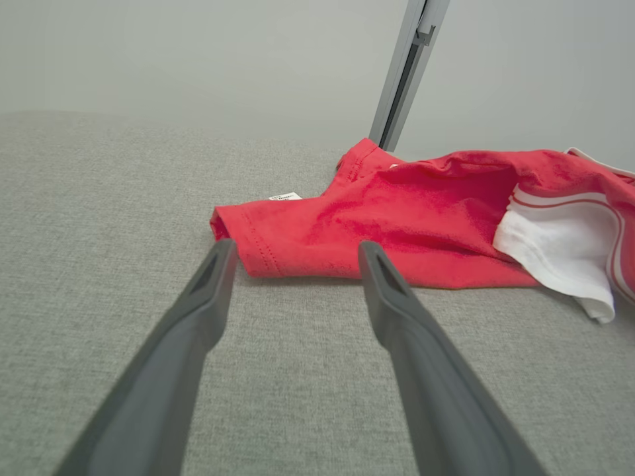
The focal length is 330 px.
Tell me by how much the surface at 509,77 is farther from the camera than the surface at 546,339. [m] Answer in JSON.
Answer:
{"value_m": 0.460}
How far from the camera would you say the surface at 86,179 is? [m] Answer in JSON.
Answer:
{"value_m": 0.254}
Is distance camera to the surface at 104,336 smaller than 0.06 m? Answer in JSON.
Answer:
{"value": false}
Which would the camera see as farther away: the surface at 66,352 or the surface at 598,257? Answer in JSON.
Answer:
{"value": "surface at 598,257"}
